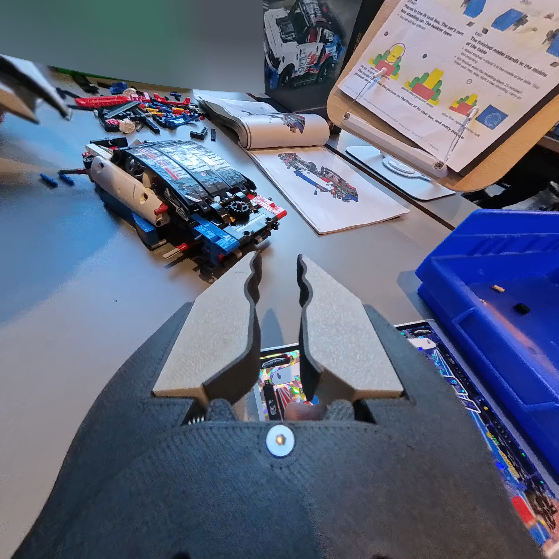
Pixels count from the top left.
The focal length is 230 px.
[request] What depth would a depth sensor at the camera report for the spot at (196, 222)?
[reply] 20.3 centimeters
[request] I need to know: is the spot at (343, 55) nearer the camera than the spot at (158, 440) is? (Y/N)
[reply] N
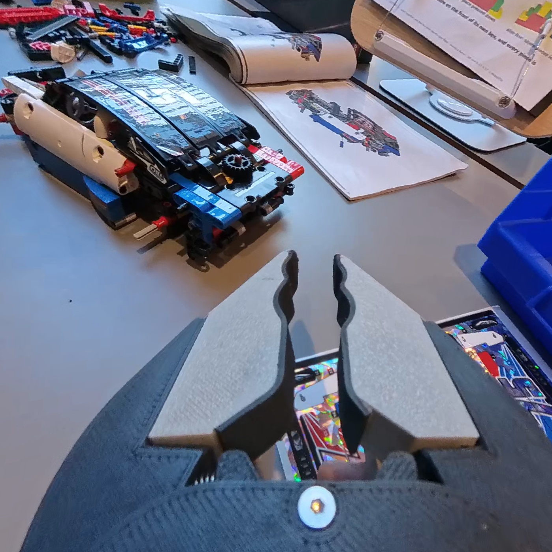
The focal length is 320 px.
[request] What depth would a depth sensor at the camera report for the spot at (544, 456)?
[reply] 5.3 centimeters
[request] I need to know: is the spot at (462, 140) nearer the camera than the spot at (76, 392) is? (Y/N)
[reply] N
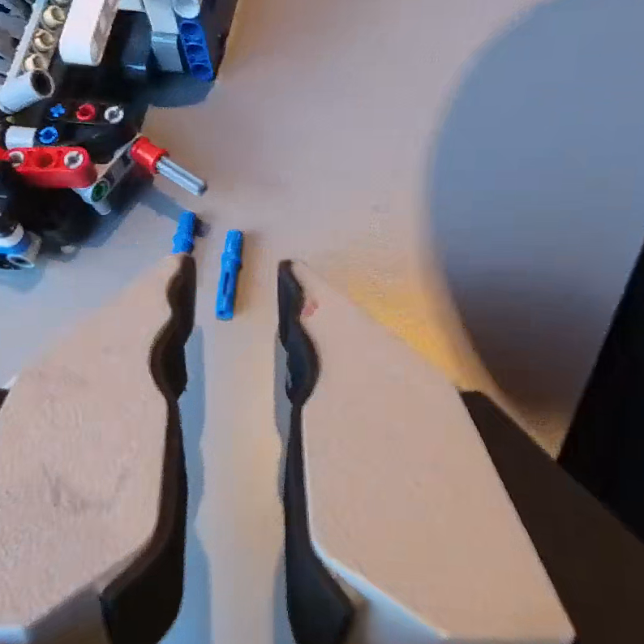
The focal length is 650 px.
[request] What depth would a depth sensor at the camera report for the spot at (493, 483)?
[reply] 8.4 centimeters
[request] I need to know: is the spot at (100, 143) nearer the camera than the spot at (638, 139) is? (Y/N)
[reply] Y
